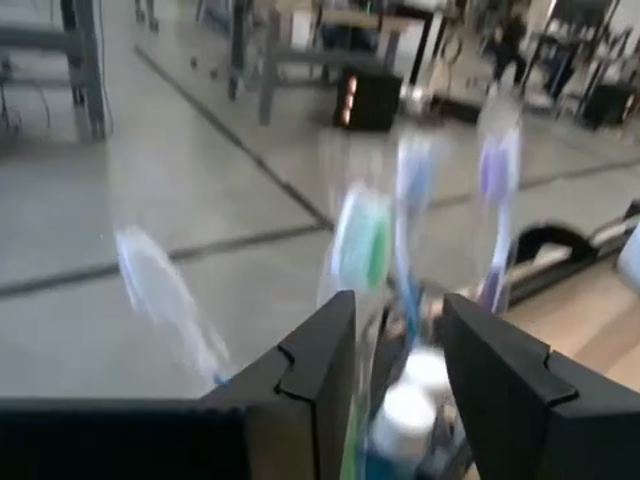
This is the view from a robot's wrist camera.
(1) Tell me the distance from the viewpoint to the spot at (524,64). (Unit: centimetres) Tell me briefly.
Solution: The spot at (524,64) has a depth from the camera of 486 centimetres.
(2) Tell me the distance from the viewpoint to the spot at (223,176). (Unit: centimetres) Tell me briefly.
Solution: The spot at (223,176) has a depth from the camera of 245 centimetres.
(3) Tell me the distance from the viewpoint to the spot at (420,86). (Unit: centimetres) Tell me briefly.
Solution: The spot at (420,86) has a depth from the camera of 431 centimetres.
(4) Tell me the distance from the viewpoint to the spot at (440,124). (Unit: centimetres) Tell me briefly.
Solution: The spot at (440,124) has a depth from the camera of 413 centimetres.
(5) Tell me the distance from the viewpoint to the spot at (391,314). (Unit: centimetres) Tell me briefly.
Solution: The spot at (391,314) has a depth from the camera of 22 centimetres.
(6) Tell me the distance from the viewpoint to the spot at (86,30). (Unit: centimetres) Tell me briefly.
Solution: The spot at (86,30) has a depth from the camera of 233 centimetres.
